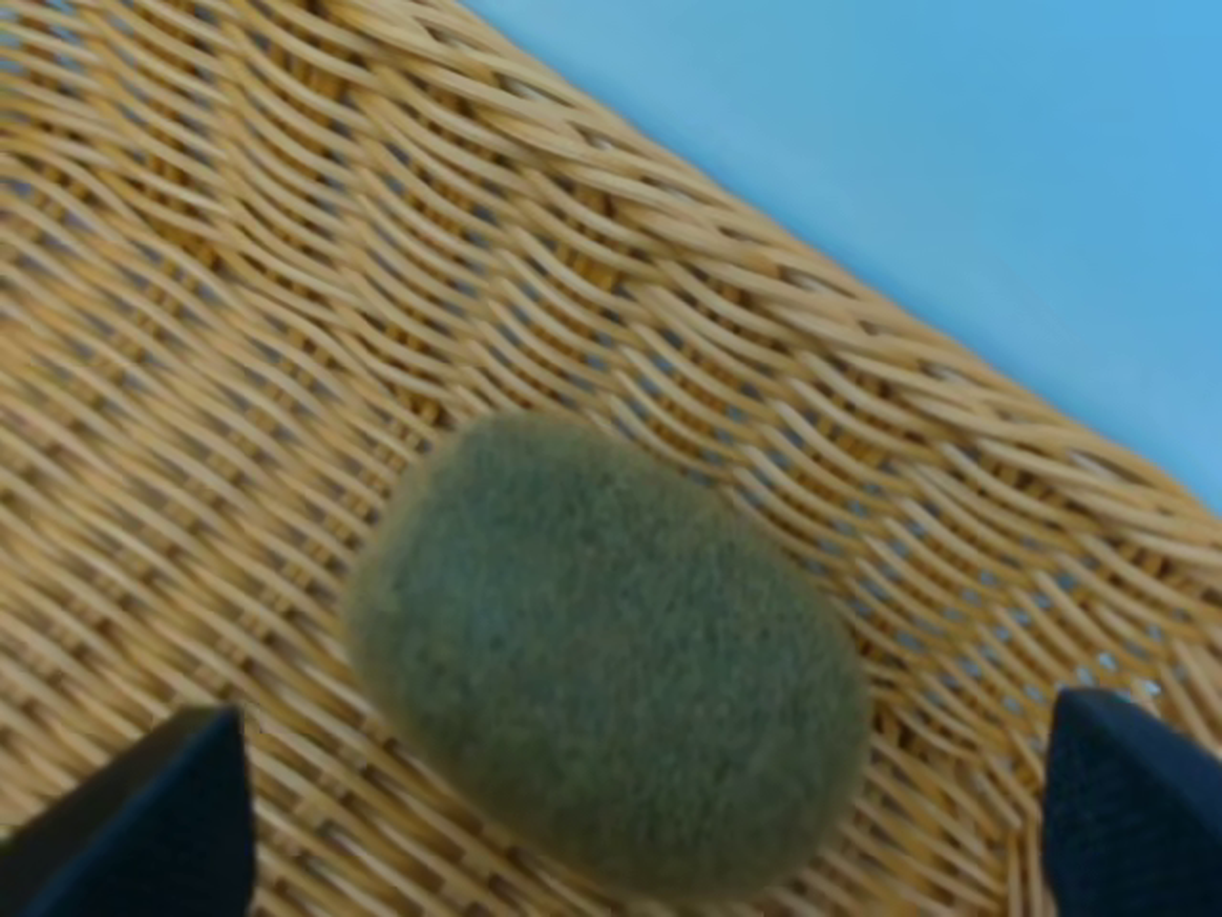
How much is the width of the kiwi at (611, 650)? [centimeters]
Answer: about 7.4 centimeters
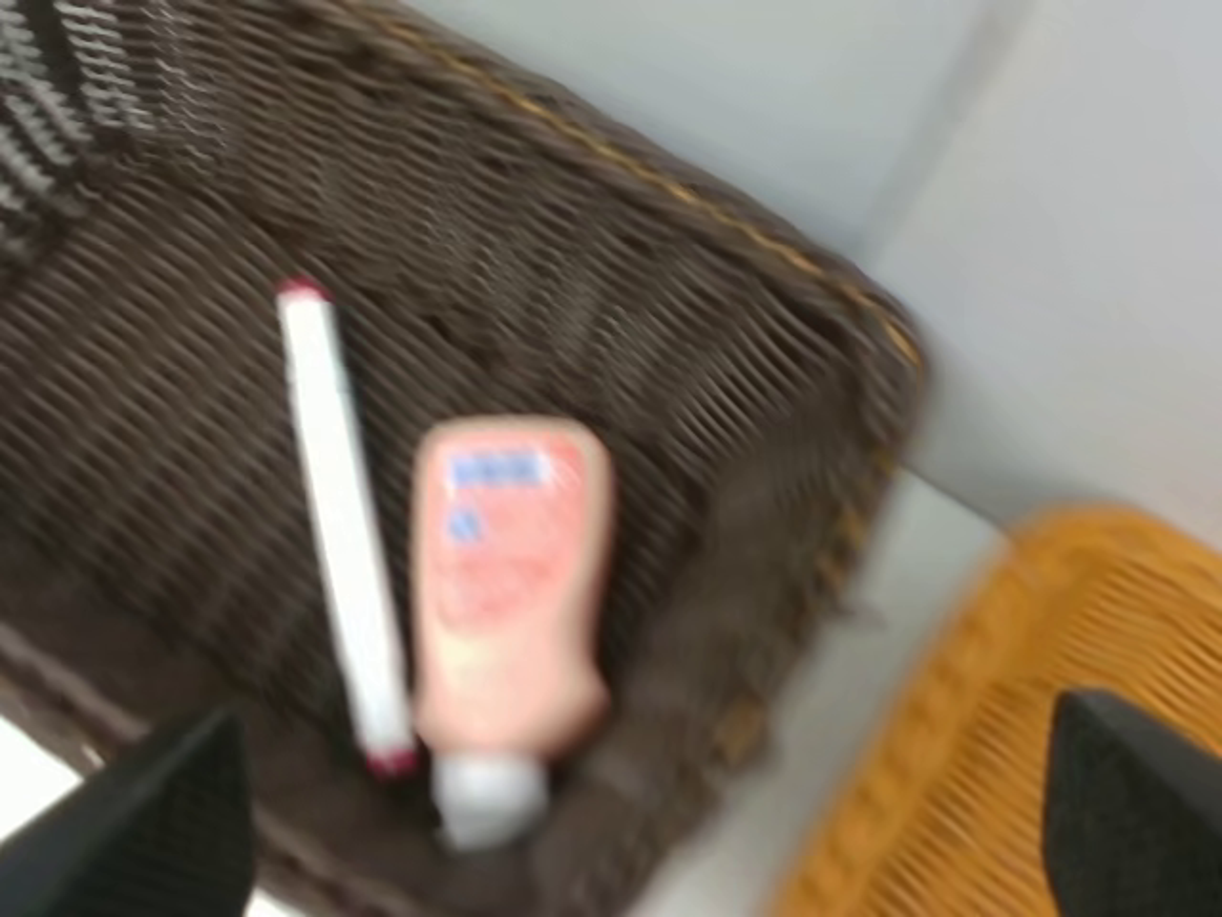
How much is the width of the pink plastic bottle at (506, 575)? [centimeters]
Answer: about 4.9 centimeters
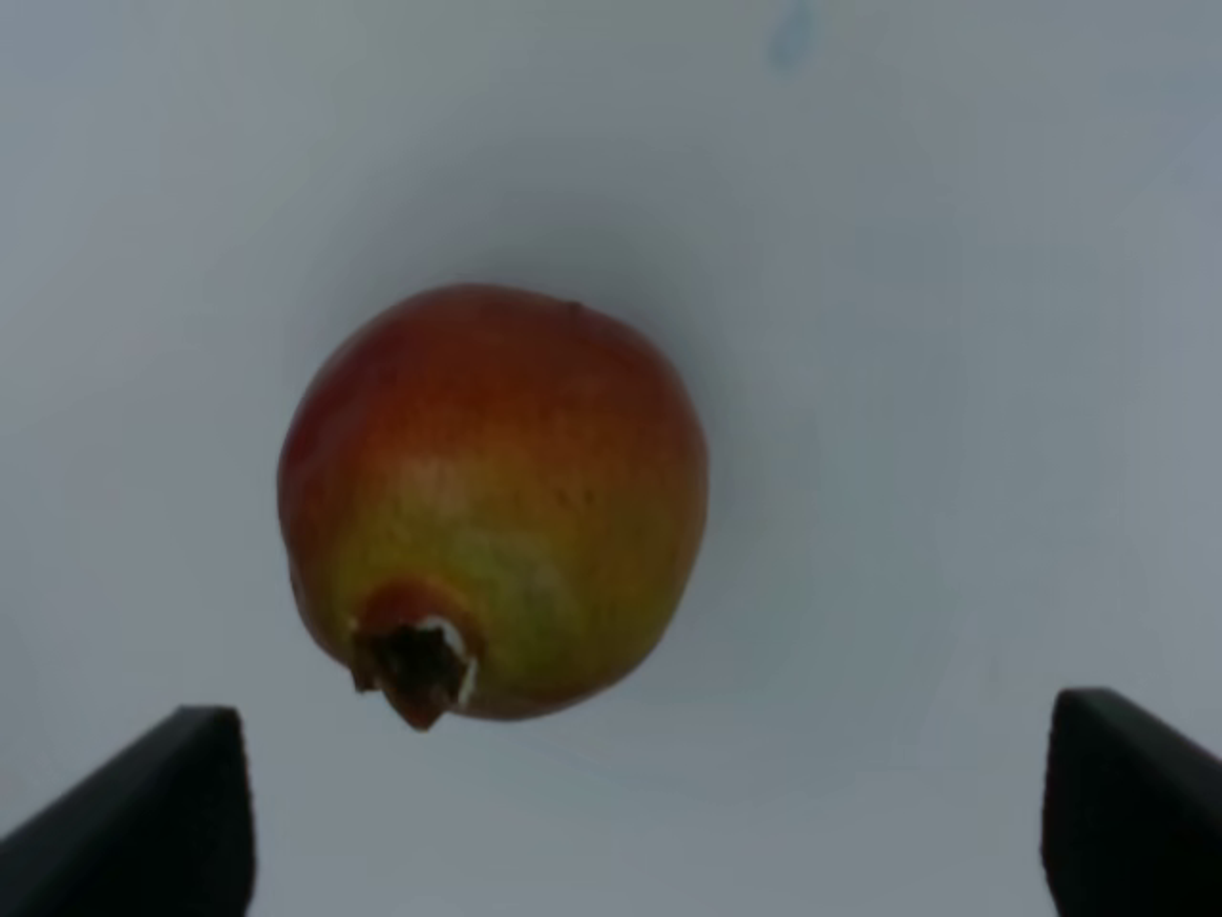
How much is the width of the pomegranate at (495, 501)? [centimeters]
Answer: about 7.4 centimeters
